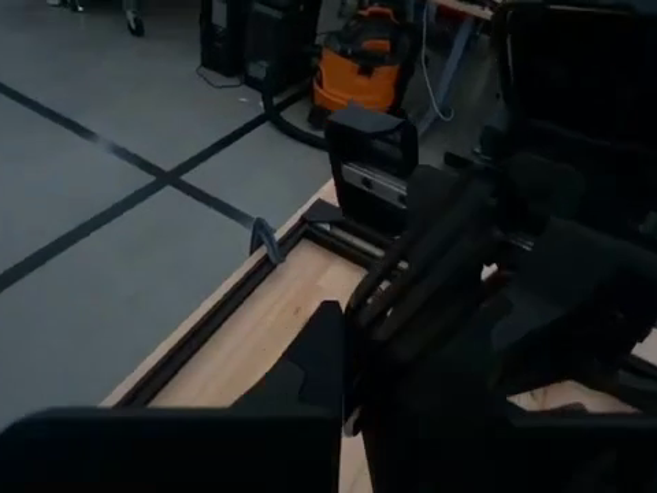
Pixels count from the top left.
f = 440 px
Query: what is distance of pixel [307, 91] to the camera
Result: Relative to the camera, pixel [307, 91] sits at a depth of 291.3 cm.
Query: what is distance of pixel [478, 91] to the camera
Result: Relative to the camera, pixel [478, 91] sits at a depth of 340.0 cm.
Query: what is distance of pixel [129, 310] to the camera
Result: Relative to the camera, pixel [129, 310] sits at a depth of 149.9 cm.
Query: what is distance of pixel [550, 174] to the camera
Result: Relative to the camera, pixel [550, 174] sits at a depth of 14.3 cm.
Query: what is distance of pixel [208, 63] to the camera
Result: Relative to the camera, pixel [208, 63] sits at a depth of 293.3 cm.
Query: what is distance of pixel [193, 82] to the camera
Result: Relative to the camera, pixel [193, 82] sits at a depth of 274.9 cm.
